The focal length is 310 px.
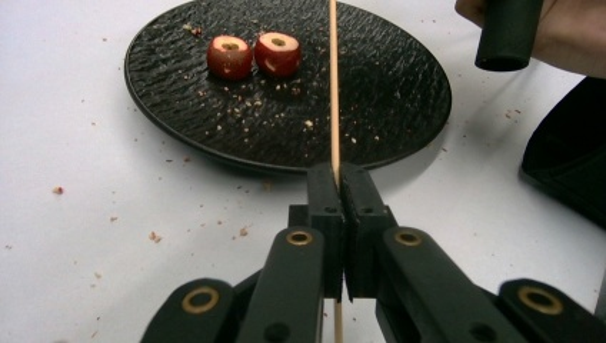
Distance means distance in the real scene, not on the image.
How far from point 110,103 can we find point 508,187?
0.245 meters

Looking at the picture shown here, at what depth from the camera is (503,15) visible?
147mm

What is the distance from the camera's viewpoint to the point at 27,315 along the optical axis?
11.2cm

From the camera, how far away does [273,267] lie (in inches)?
2.40

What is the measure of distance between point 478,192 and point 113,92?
0.754ft

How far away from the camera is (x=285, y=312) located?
0.050 meters

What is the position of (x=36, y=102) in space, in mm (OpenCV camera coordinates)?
(-157, -41, 181)

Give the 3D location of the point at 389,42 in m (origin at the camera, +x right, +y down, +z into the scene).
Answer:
(0.069, -0.104, 0.248)

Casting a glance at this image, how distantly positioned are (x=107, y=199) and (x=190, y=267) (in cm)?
5.5

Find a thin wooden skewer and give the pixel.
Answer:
(332, 86)

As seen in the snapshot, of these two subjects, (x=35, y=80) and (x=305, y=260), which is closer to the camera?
(x=305, y=260)

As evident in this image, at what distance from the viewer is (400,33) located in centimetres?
25.1

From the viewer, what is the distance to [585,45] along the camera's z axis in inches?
5.74

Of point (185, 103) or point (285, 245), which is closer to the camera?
point (285, 245)

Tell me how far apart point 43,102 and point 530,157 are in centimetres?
29.3

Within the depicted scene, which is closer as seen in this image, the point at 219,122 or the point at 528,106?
the point at 219,122

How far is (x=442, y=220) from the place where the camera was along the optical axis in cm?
16.1

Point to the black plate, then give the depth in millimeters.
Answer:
[399, 107], 199 millimeters

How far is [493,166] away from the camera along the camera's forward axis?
7.62 inches
